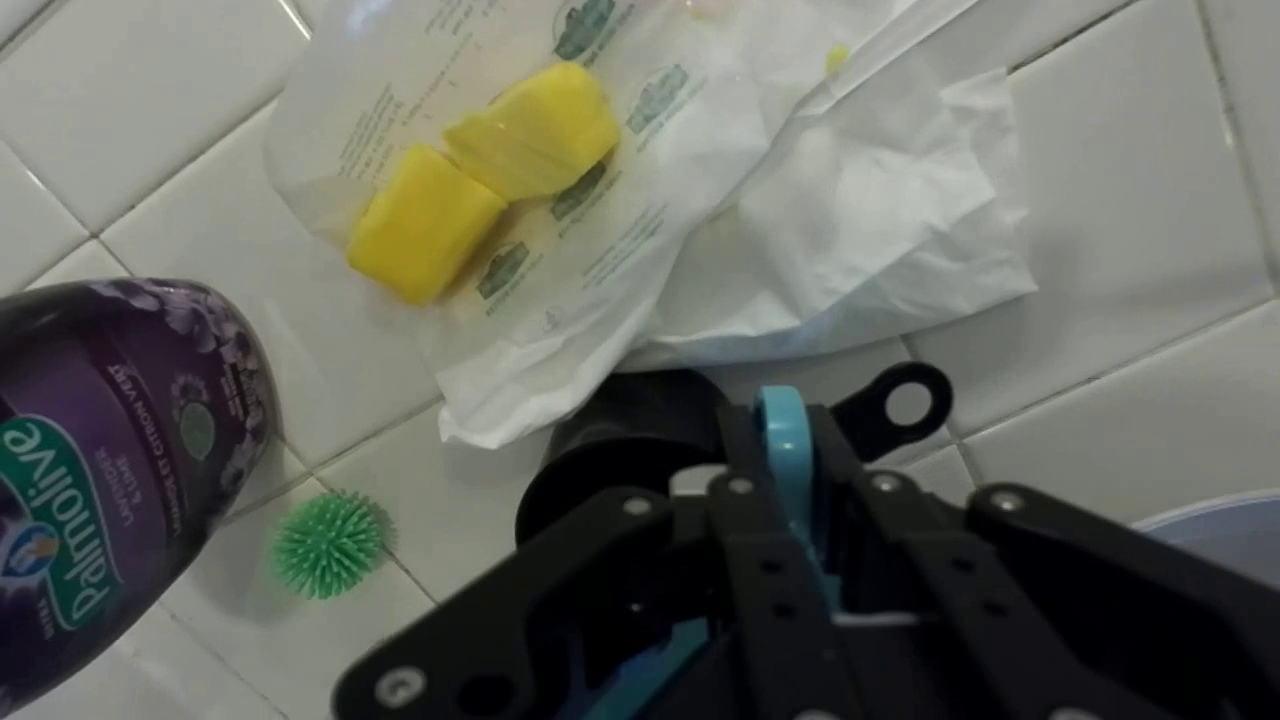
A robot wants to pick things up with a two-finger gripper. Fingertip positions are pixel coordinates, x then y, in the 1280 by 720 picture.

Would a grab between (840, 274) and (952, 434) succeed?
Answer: Yes

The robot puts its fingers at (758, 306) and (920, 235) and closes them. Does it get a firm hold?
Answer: No

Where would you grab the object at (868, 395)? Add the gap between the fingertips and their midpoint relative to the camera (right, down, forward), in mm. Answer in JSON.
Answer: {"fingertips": [[826, 452], [945, 280]], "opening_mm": 66, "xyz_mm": [74, 1, 229]}

